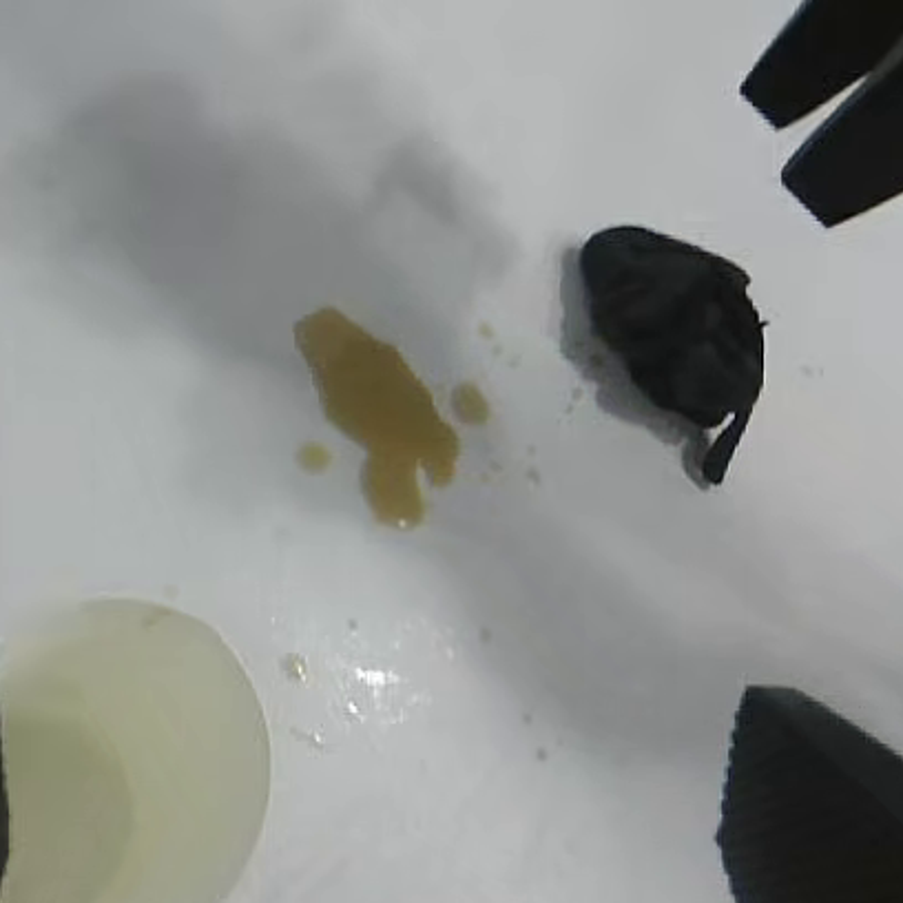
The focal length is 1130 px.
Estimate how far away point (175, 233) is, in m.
0.386
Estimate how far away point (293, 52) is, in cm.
44.7
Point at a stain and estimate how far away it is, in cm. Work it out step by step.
Pixel: (375, 399)
Endpoints: (336, 310), (419, 483)
Span in the image = √((419 - 336)² + (483 - 310)²) = 192 px
True span ≈ 7.0 cm
Distance from the camera = focal length · true span / span in the image = 1130 · 7.0 / 192 = 41.2 cm
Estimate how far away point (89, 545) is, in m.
0.328
